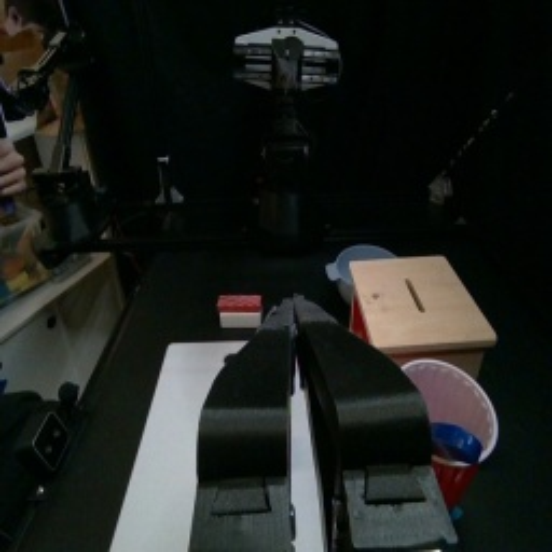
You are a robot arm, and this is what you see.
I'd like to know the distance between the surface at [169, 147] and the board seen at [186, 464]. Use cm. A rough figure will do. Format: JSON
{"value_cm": 71}
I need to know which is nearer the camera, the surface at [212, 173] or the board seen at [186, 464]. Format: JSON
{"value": "board seen at [186, 464]"}
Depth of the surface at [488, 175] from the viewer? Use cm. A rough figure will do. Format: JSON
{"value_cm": 77}
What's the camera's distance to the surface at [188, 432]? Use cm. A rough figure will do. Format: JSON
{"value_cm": 44}
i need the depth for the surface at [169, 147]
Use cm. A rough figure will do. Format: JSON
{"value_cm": 93}
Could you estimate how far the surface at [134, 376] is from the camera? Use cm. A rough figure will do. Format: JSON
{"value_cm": 50}
